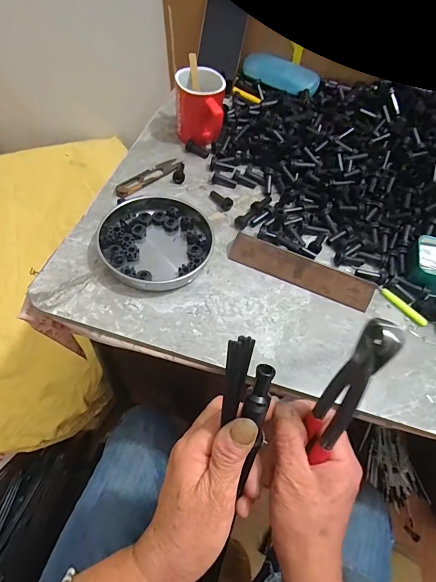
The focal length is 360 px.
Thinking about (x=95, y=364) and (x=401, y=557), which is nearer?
(x=95, y=364)

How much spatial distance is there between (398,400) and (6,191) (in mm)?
918

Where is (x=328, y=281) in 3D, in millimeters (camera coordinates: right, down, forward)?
(138, -12, 448)

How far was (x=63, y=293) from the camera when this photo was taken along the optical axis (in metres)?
0.421

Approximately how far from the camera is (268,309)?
1.425ft

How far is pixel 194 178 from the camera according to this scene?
22.01 inches

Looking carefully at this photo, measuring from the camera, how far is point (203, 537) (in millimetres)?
229

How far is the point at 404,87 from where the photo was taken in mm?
635

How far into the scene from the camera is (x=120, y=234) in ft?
1.518

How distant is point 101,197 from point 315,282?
32.5 centimetres

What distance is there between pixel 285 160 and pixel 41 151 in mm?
650

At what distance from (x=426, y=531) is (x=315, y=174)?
1091mm

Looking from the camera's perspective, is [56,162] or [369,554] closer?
[369,554]

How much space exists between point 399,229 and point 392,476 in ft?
2.840

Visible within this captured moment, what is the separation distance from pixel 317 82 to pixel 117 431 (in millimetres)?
725

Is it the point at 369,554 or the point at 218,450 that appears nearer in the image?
the point at 218,450

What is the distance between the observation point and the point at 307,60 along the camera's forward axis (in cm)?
70.3

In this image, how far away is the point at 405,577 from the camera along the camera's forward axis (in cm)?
95.1

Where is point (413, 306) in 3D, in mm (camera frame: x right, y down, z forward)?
(246, 20, 451)

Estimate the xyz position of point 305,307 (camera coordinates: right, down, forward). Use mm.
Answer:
(109, 20, 442)

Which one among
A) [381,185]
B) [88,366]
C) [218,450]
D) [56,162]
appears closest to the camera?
[218,450]

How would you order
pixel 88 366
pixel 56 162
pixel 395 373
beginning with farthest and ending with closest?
pixel 56 162 → pixel 88 366 → pixel 395 373

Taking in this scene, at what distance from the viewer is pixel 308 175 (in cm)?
54.2
